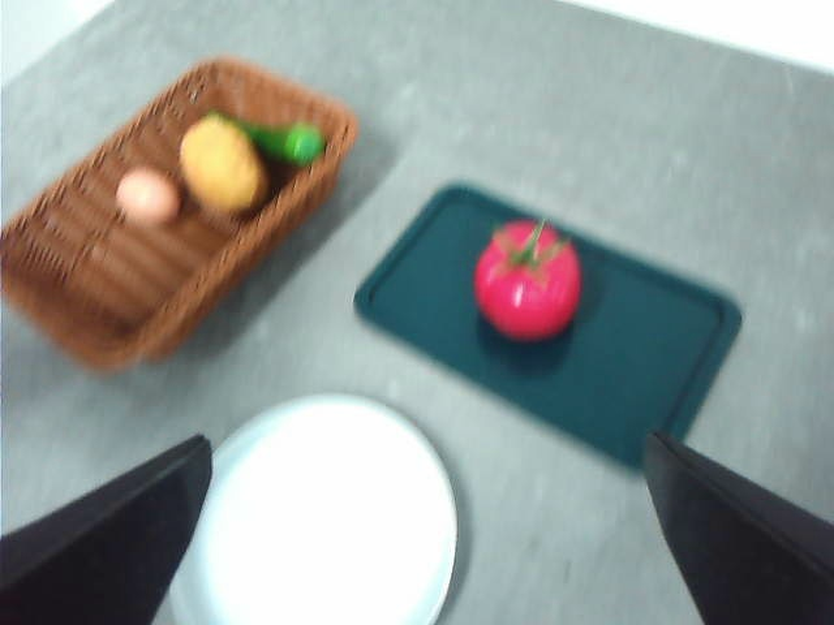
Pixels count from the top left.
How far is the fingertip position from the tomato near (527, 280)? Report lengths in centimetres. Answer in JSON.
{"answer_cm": 28.9}
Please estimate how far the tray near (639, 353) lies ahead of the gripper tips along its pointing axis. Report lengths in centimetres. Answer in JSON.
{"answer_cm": 28.9}
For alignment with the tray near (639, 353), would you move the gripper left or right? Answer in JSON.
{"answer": "right"}
